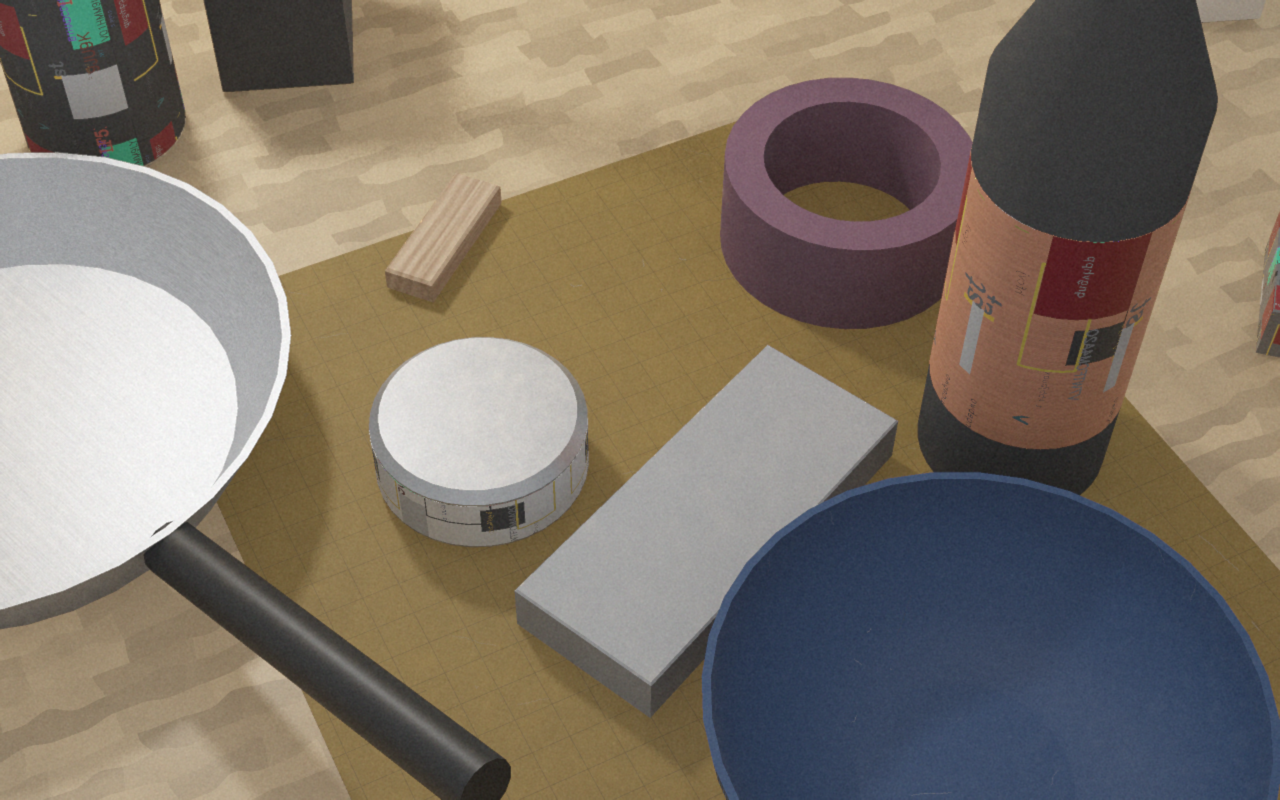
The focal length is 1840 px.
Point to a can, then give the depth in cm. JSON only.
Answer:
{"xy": [480, 441], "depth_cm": 70.4}

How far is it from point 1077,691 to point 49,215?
47.3 centimetres

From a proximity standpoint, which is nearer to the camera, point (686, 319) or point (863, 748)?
point (863, 748)

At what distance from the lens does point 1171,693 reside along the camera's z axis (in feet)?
2.13

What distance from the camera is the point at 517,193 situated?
845 mm

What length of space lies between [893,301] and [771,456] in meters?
0.11

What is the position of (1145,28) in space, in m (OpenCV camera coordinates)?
(0.156, -0.114, 0.567)

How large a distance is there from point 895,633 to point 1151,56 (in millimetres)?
230

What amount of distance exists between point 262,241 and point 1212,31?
0.48 metres

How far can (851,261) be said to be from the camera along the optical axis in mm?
759

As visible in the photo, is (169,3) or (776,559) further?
(169,3)

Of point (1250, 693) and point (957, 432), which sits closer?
point (1250, 693)

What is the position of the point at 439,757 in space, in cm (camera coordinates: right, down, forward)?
(-6.3, 11.2, 57.4)

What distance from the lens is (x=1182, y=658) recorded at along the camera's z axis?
2.125 ft

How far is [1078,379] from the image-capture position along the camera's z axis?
26.28 inches

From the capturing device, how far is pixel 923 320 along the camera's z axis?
0.79m

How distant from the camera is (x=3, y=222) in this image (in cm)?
79.8

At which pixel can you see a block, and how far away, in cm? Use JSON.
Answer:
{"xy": [443, 237], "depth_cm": 80.6}

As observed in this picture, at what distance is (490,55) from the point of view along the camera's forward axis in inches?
35.75
